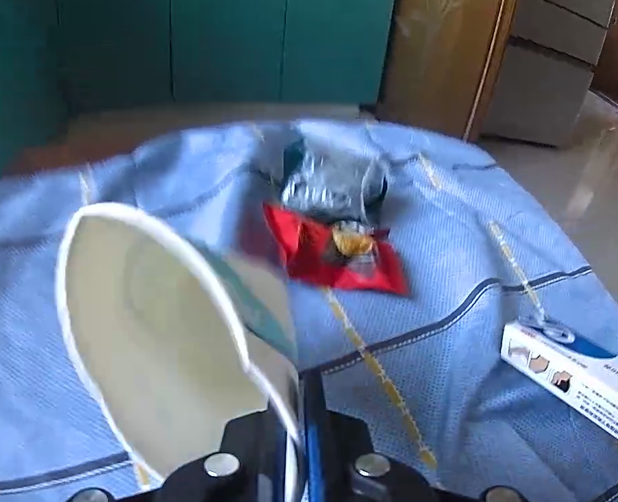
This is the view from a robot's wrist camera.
Query: Let me know whether the spot at [256, 438] is farther from the camera than 60 millimeters. (yes/no)
Result: yes
Query: Say the depth of the spot at [51, 324]. Use a full sentence.
Result: The spot at [51, 324] is at a depth of 195 millimeters.
Query: Depth of the spot at [400, 70] from the viewer? Use a full sentence.
Result: From the lens, the spot at [400, 70] is about 1542 millimeters away.
Query: Is the spot at [318, 406] located more distant from the camera compared to the spot at [329, 94]? (yes/no)
Result: no
